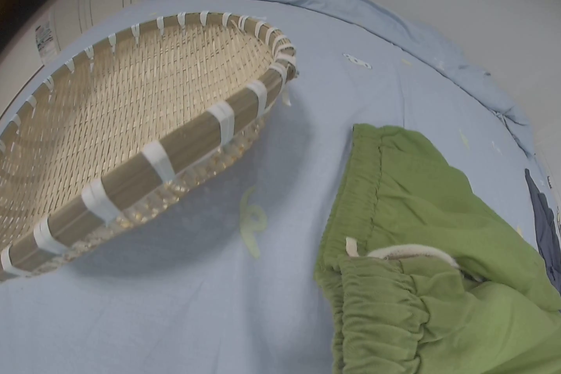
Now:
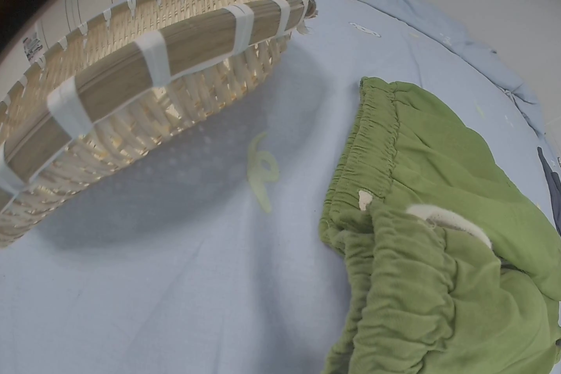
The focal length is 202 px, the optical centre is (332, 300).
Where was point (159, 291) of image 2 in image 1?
[172, 318]
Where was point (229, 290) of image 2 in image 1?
[227, 319]
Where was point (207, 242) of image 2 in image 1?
[209, 281]
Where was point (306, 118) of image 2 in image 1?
[290, 168]
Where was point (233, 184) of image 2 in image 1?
[229, 233]
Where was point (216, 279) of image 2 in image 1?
[216, 310]
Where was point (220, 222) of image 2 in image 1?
[219, 265]
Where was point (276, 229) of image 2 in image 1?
[263, 271]
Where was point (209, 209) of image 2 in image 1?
[210, 254]
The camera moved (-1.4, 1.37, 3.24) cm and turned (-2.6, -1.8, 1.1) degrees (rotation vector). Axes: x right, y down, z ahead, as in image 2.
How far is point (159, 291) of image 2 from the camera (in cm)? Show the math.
In image 1: (172, 318)
Lens distortion: too large to triangulate
Depth by eye ≈ 8.6 cm
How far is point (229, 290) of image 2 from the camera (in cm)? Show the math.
In image 1: (227, 319)
Lens distortion: too large to triangulate
Depth by eye ≈ 9.9 cm
